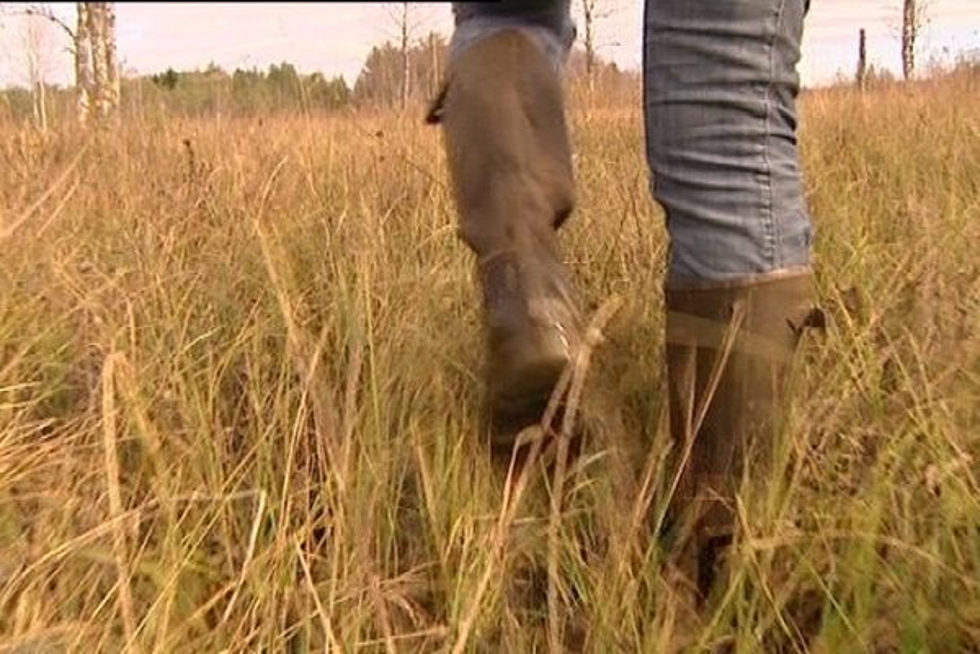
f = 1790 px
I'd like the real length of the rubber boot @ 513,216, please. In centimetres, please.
39
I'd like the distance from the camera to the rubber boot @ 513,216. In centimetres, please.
167
